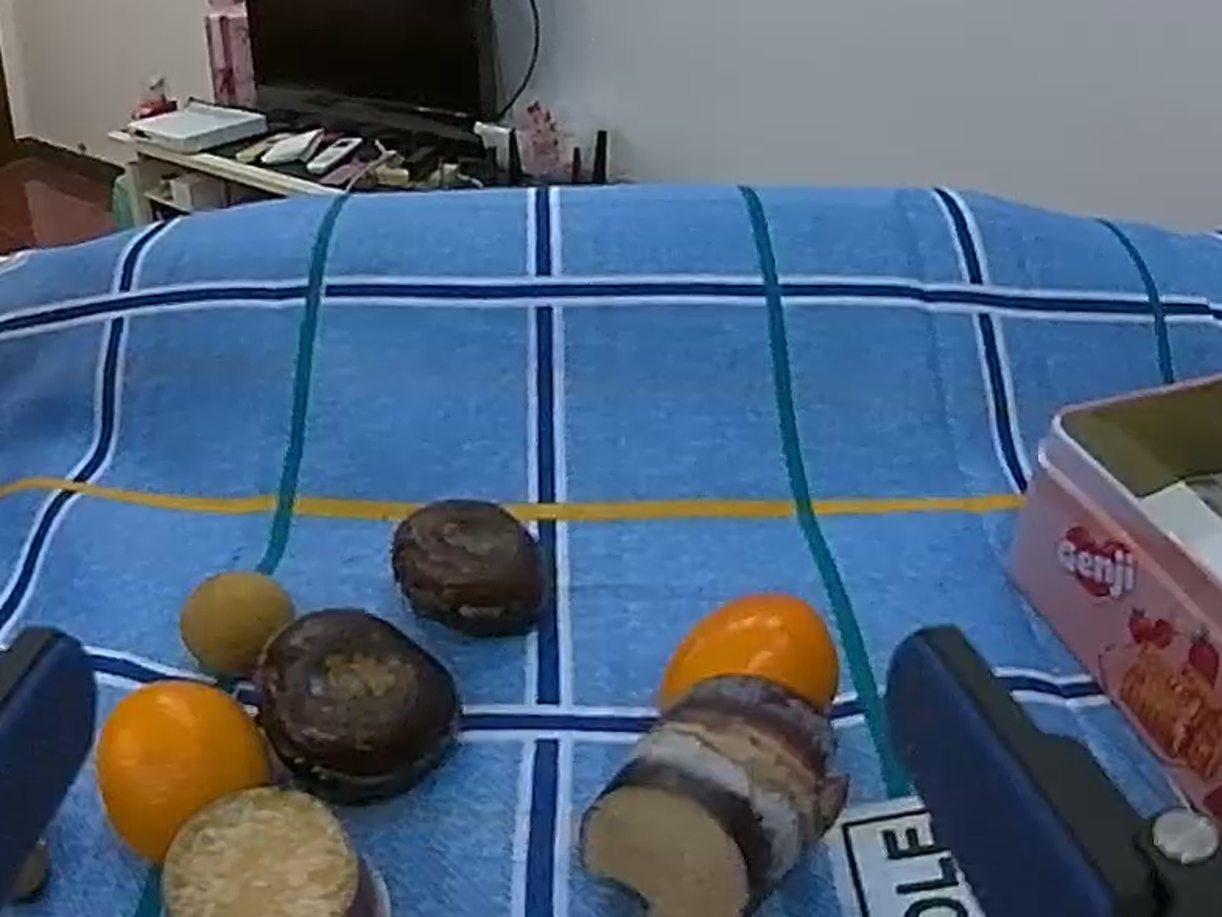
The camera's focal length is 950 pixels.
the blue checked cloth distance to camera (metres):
0.300
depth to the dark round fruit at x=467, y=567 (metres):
0.231
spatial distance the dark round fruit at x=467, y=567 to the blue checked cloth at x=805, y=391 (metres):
0.135
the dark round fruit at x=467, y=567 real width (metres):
0.037
